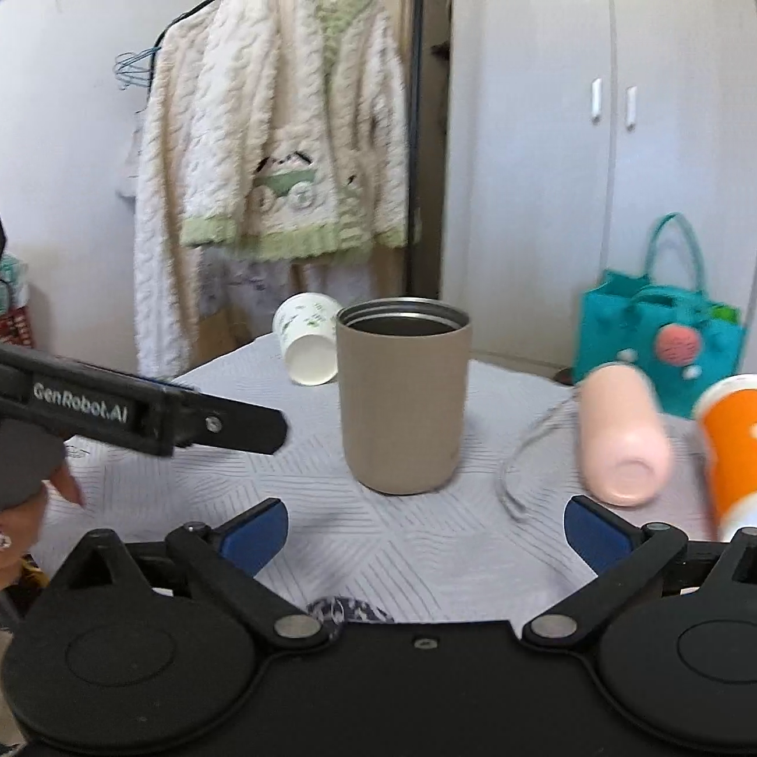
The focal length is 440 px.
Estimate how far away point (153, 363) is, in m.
0.831
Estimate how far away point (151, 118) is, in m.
0.627
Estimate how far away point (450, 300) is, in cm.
96.7
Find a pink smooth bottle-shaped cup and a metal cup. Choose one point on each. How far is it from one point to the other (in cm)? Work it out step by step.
Pink smooth bottle-shaped cup: pixel (627, 458), depth ~ 23.2 cm
Metal cup: pixel (403, 350), depth ~ 20.9 cm
Offset across the image ~ 14.0 cm
Depth offset = 23.2 - 20.9 = 2.3 cm
Distance = sqrt(offset across the image**2 + depth offset**2) = sqrt(14.0**2 + 2.3**2) = 14.2 cm
